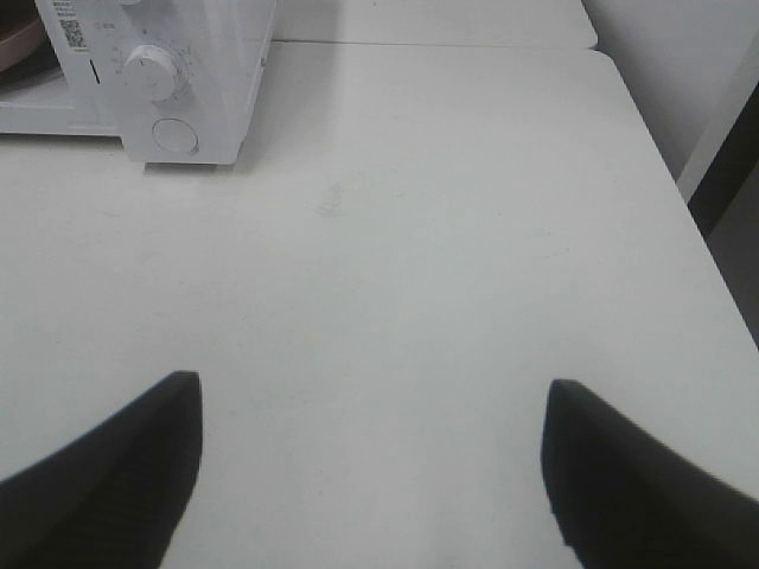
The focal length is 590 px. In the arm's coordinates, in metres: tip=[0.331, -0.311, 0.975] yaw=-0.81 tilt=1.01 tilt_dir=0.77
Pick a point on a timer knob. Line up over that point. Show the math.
Timer knob: at (154, 76)
Spot straight below the gripper: below the image
Error right in the image ~ -0.160 m
Error up in the image ~ 0.326 m
Image right, in the arm's axes = (cos(yaw), sin(yaw)) = (cos(-0.81), sin(-0.81)) = (0.689, -0.724)
Image up, in the arm's axes = (-sin(yaw), cos(yaw)) = (0.724, 0.689)
Move = error right * image right + error up * image up = -0.160 * (0.689, -0.724) + 0.326 * (0.724, 0.689) = (0.126, 0.340) m
Target = tip + move = (0.331, -0.311) + (0.126, 0.340) = (0.457, 0.029) m
Distance to move = sqrt(0.126**2 + 0.340**2) = 0.363 m
Lined up already (within 0.02 m)? 0.363 >= 0.02, so no
